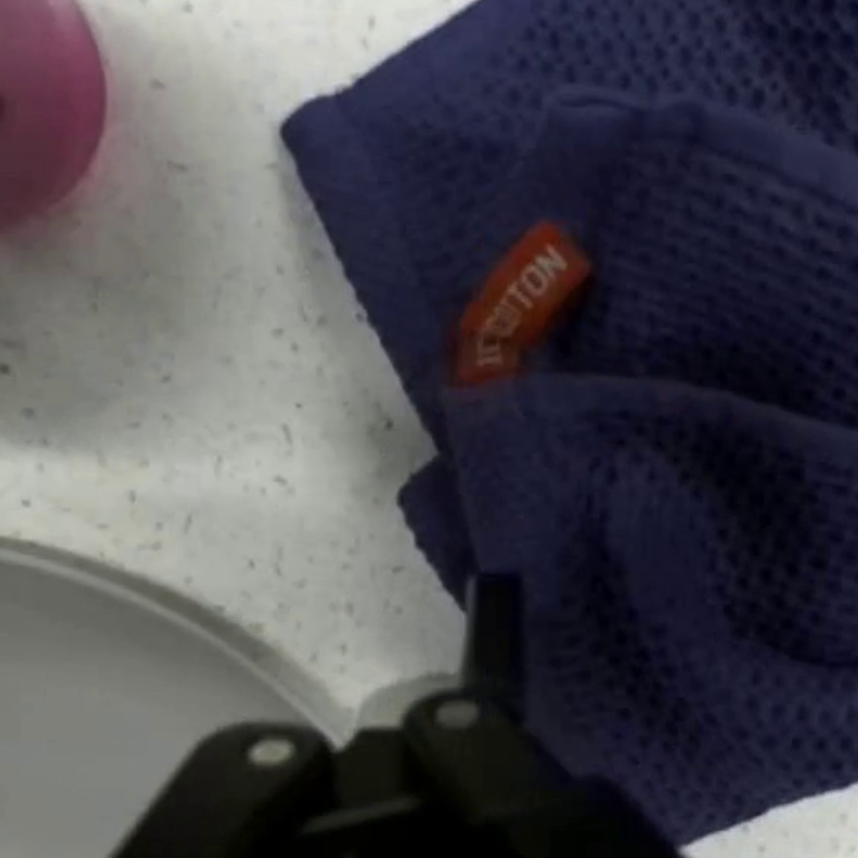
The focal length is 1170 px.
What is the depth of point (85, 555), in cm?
27.9
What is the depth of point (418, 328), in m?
0.23
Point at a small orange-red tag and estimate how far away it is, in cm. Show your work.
Location: (518, 302)
Endpoints: (484, 284), (549, 336)
Size in pixels = sqrt((549 - 484)^2 + (336 - 284)^2) = 83 px
True size: about 1.5 cm
Distance from the camera = focal length * true size / size in pixels = 1170 * 1.5 / 83 = 21.1 cm
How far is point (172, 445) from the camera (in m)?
0.27
